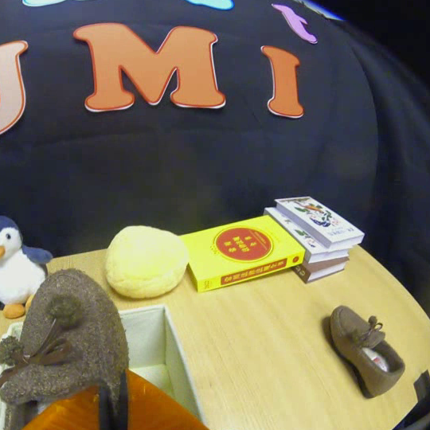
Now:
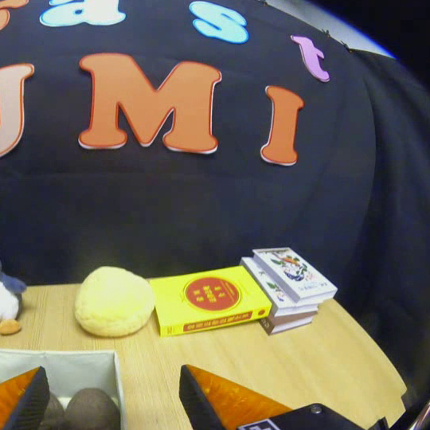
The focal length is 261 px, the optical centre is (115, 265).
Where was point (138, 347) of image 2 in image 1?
[177, 305]
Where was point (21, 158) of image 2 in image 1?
[27, 131]
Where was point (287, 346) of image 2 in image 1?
[325, 294]
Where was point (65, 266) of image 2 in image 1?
[87, 233]
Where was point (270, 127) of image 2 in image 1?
[272, 83]
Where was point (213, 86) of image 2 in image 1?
[211, 46]
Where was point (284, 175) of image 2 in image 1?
[294, 127]
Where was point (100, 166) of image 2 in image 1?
[110, 129]
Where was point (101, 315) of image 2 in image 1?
[135, 275]
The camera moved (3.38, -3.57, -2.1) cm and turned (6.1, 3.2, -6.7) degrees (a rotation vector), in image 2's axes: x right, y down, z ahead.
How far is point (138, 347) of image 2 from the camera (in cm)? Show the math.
Match in image 1: (177, 305)
Lens distortion: too large to triangulate
Depth by eye ≈ 50.5 cm
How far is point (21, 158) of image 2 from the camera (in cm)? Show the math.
Match in image 1: (27, 131)
Lens distortion: too large to triangulate
Depth by eye ≈ 58.8 cm
